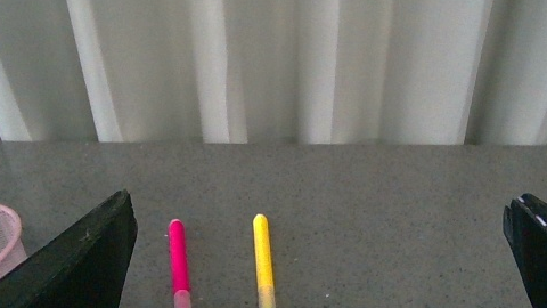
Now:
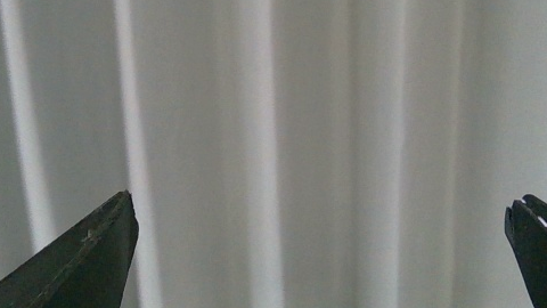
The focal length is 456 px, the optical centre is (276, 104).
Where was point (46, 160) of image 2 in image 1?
out of view
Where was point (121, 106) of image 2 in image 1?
out of view
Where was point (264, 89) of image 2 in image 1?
out of view
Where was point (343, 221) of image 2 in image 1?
out of view
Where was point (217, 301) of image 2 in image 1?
[159, 46]
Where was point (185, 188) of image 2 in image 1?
out of view
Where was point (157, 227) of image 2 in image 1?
out of view
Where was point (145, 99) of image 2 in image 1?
out of view
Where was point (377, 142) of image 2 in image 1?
out of view
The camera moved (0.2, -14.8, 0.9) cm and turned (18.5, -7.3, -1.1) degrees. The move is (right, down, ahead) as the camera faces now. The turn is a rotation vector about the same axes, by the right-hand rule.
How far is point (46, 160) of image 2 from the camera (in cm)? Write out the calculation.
Match in image 1: out of view, so can't triangulate
Estimated depth ≈ 56.9 cm
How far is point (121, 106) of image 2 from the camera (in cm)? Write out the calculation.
Match in image 1: out of view, so can't triangulate
Estimated depth ≈ 54.3 cm
